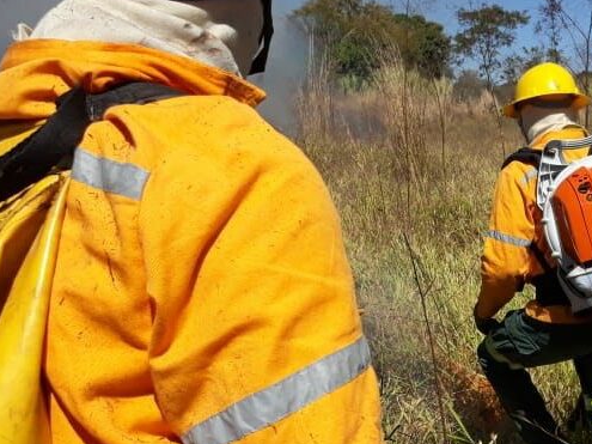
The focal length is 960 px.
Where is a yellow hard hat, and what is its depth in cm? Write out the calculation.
Position in the image: (545, 87)
Opposite edges: (513, 92), (574, 83)
Size in the image = √((574 - 513)² + (92 - 83)²) = 62 px
Real size ≈ 23.3 cm
Depth = focal length · real size / size in the image = 960 · 23.3 / 62 = 360.8 cm
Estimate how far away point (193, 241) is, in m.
1.429
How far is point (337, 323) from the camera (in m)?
1.456
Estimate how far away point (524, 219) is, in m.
3.193
